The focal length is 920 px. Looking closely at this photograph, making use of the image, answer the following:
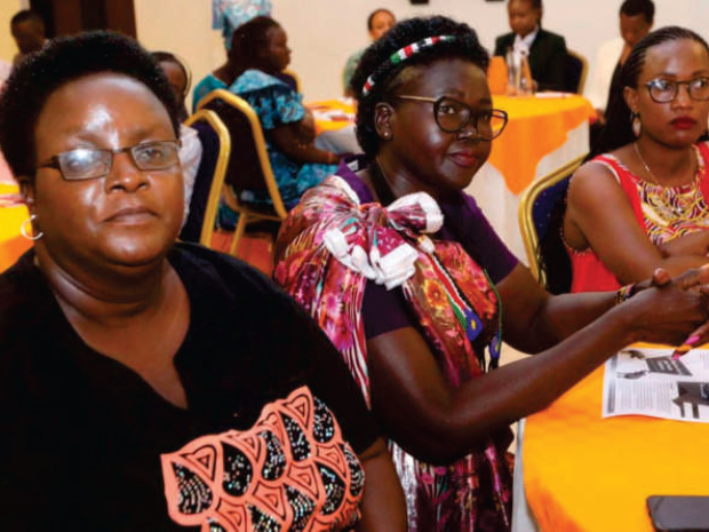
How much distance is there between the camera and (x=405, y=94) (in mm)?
1779

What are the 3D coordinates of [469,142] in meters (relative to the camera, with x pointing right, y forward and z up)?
(0.22, 1.76, 0.24)

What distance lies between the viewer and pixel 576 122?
559cm

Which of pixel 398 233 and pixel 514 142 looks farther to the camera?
pixel 514 142

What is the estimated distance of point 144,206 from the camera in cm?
122

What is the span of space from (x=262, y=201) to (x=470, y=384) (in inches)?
131

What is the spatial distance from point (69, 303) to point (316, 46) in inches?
319

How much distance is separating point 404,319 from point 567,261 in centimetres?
102

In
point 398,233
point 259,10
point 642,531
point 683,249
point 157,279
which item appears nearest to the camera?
point 642,531

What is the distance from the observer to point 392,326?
154 centimetres

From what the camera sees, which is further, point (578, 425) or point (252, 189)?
point (252, 189)

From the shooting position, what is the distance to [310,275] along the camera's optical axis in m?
1.62

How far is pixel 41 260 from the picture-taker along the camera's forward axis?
125 cm

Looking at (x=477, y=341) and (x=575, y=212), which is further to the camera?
(x=575, y=212)

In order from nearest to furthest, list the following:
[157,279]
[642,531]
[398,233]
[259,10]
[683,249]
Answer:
1. [642,531]
2. [157,279]
3. [398,233]
4. [683,249]
5. [259,10]

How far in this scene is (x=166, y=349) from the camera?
128 centimetres

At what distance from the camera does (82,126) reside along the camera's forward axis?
47.1 inches

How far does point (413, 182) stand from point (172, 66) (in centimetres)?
298

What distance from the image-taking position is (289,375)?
4.35 feet

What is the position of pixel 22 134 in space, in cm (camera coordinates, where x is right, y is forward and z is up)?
(-45, 123, 18)

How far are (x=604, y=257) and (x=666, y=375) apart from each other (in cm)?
77

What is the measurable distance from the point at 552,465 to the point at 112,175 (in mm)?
708

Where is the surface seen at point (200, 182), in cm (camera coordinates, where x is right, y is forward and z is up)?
(-55, 327, 30)
